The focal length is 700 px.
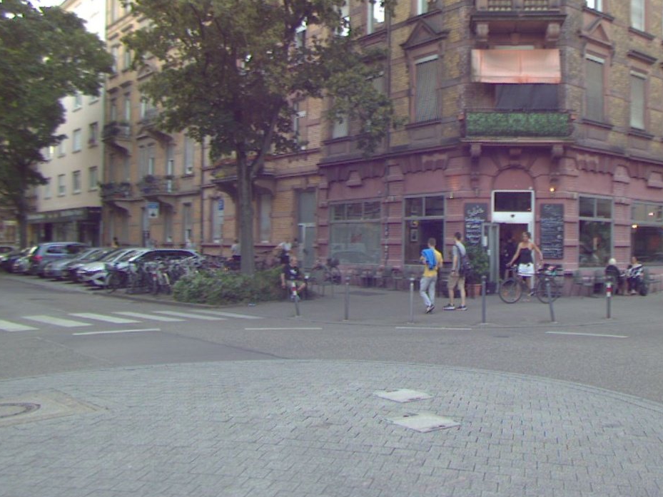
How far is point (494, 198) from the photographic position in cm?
2129

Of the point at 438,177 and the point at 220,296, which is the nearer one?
the point at 220,296

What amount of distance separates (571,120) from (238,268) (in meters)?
11.3

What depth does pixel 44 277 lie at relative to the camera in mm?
32658

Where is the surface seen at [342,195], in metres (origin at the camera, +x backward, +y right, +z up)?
(-26.32, 0.42, 1.90)

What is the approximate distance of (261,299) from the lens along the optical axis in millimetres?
20016

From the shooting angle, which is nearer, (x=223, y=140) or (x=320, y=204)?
(x=223, y=140)

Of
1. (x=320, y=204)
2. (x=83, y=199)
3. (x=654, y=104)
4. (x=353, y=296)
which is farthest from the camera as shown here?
(x=83, y=199)

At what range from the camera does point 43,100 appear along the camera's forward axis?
126 feet

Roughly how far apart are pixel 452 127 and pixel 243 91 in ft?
21.1

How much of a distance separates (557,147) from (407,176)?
5.21 metres

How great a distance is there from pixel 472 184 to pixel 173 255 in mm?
13015

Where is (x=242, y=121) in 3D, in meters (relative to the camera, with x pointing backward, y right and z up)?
(-21.88, -2.71, 3.76)

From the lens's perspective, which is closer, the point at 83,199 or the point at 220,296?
the point at 220,296

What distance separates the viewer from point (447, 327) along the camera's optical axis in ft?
42.2

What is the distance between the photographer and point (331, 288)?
73.8 ft

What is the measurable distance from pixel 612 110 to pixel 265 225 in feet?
50.5

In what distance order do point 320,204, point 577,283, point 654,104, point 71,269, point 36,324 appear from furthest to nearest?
1. point 71,269
2. point 320,204
3. point 654,104
4. point 577,283
5. point 36,324

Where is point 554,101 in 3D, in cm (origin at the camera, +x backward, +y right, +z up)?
(-2042, 666, 423)

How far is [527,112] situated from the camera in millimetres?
20161

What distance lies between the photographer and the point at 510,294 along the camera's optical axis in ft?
60.7

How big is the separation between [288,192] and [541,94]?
487 inches

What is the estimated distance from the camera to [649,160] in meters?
24.1
